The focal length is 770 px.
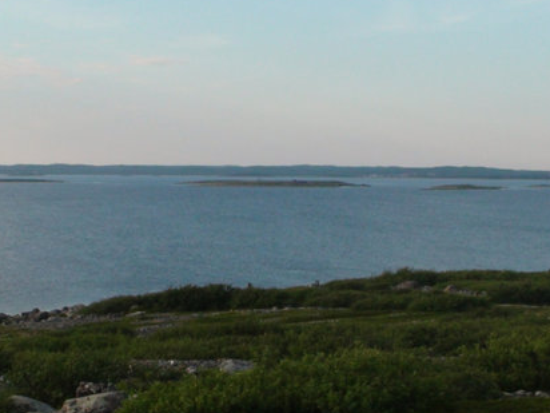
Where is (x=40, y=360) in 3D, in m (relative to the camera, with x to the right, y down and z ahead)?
(-6.63, 4.36, 21.25)

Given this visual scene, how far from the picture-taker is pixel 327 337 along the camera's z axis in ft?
88.6

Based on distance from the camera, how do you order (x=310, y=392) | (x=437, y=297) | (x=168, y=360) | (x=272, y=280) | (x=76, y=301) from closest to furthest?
(x=310, y=392)
(x=168, y=360)
(x=437, y=297)
(x=76, y=301)
(x=272, y=280)

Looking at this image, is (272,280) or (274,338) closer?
(274,338)

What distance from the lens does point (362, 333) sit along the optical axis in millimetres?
28347

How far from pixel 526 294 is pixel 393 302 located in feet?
26.1

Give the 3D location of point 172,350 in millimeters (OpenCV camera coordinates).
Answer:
(-3550, 5019, 26375)

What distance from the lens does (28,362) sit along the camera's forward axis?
69.9 feet

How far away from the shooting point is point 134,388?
1815 cm

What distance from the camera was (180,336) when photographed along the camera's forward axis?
31128 mm

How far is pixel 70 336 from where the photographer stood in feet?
98.8

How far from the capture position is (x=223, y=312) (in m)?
43.5

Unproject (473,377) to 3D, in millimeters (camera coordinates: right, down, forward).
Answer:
(4623, 4014, 18306)

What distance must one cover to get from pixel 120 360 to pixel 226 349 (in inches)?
201

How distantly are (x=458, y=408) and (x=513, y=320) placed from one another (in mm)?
15702

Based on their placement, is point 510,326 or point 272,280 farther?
point 272,280

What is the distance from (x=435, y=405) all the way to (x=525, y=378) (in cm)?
424

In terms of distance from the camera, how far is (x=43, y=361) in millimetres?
21010

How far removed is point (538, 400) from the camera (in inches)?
698

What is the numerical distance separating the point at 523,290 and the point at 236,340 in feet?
71.0

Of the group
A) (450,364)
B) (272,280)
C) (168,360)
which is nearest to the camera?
(450,364)

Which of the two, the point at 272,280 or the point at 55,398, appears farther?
the point at 272,280

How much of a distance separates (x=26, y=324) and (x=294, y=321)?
16.5 meters
